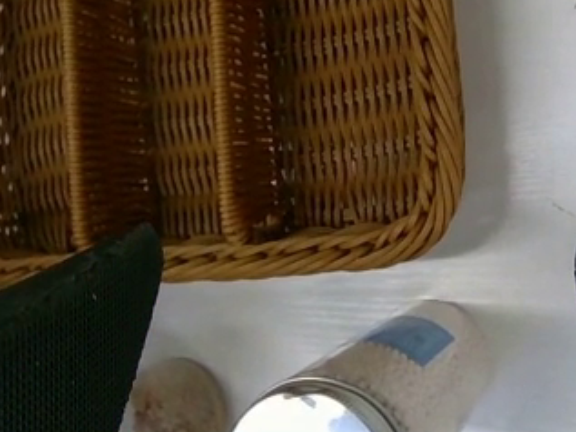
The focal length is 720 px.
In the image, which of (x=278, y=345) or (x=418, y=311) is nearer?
(x=418, y=311)

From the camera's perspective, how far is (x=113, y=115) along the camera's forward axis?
0.39 metres

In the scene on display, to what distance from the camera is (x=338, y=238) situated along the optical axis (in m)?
0.31

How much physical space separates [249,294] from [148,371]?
7.7 cm

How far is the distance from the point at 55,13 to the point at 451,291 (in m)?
0.28

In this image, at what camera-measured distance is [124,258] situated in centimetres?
13.7

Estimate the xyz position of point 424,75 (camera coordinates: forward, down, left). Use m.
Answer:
(0.286, -0.058, -0.056)

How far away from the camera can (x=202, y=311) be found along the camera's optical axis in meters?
0.41

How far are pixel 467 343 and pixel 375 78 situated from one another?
0.14 meters

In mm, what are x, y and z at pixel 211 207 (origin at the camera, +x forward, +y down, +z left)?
(399, -5, 40)

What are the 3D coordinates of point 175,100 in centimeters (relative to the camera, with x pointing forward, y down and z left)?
(40.4, -6.4, 6.1)

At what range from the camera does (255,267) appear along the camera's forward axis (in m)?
0.32

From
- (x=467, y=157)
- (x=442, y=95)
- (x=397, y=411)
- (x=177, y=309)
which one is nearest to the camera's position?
(x=397, y=411)

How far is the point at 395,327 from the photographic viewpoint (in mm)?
296

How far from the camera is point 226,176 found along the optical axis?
12.79 inches

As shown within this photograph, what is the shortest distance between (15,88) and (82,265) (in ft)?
1.18

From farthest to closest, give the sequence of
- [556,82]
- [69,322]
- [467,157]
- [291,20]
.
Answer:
[291,20] → [467,157] → [556,82] → [69,322]

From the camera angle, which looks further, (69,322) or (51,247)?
(51,247)

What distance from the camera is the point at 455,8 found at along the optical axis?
33.8 centimetres

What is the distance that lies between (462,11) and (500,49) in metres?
0.03

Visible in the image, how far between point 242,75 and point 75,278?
9.36 inches

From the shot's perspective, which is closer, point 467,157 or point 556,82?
point 556,82

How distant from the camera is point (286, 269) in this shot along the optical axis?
317 mm
